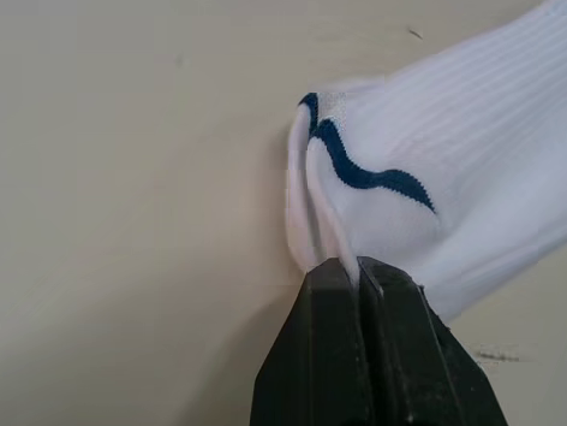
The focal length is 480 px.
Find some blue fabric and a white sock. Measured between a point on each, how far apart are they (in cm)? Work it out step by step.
Blue fabric: pixel (353, 176), depth ≈ 11.9 cm
White sock: pixel (449, 170), depth ≈ 13.4 cm
Gap across the image ≈ 2.9 cm
Depth gap = 13.4 − 11.9 = 1.5 cm
Straight-line distance = √(gap across the image² + depth gap²) = √(2.9² + 1.5²) = 3.3 cm
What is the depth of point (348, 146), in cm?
12.4
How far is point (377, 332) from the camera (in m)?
0.07
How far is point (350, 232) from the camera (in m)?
0.11
